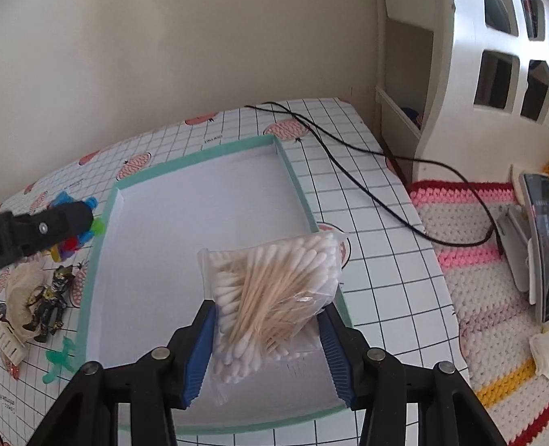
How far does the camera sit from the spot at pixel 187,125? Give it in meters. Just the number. 0.419
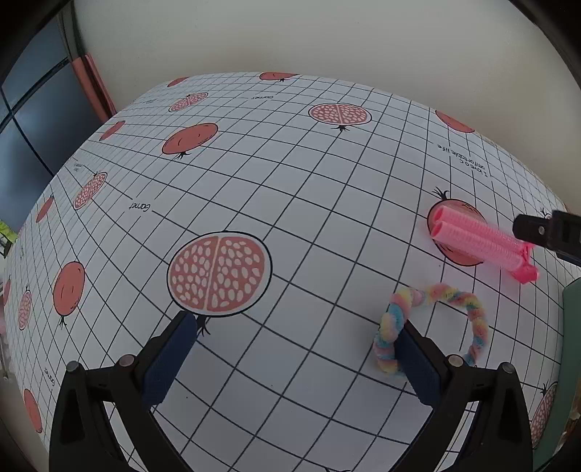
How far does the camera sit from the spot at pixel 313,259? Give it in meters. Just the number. 0.134
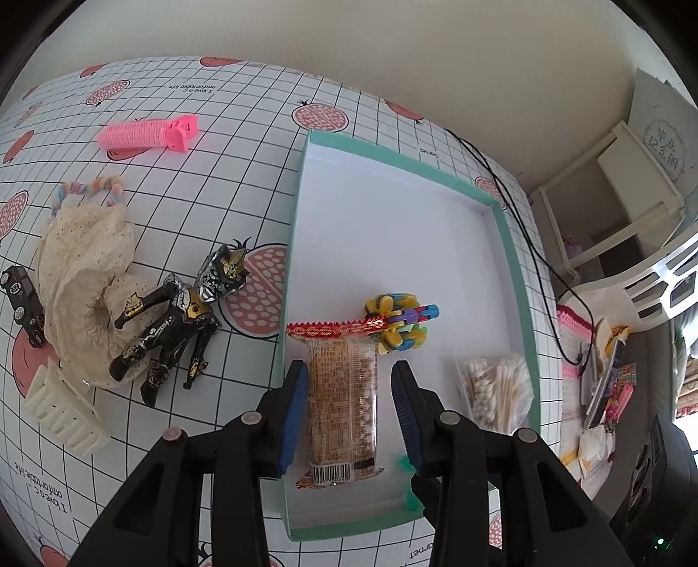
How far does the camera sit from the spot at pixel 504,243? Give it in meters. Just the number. 0.258
